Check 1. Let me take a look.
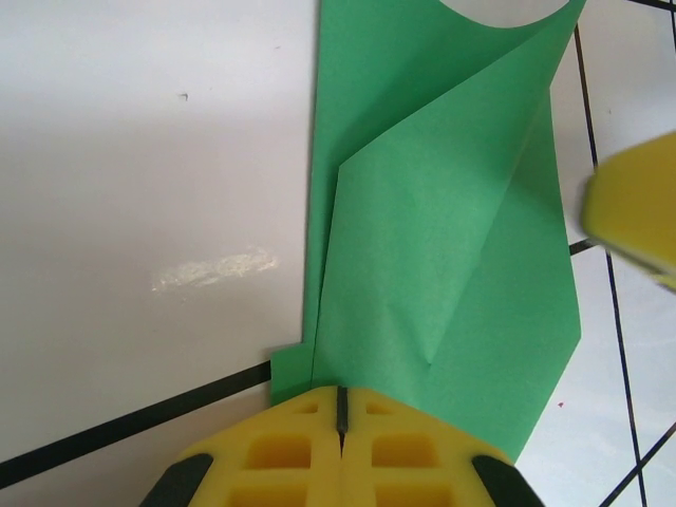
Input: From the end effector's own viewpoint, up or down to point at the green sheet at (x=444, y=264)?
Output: up
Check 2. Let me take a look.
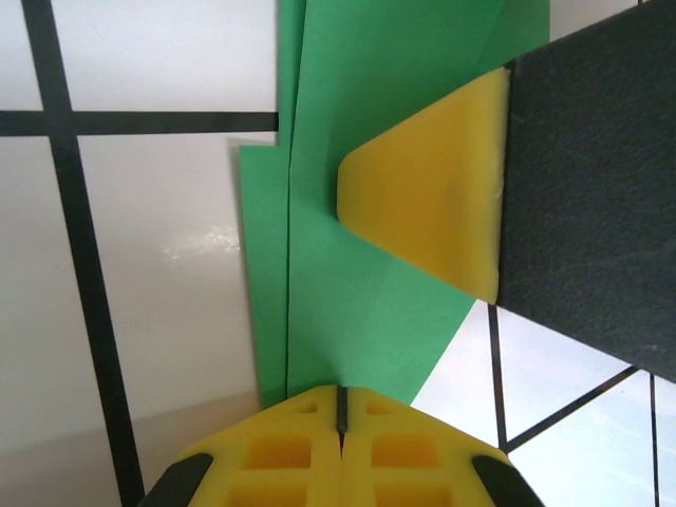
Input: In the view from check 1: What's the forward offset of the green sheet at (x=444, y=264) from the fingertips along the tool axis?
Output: about 3.0 centimeters
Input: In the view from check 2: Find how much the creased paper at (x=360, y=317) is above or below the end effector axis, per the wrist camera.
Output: 1.6 centimeters up
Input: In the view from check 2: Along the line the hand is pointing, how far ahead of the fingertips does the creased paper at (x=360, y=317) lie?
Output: about 1.3 centimeters
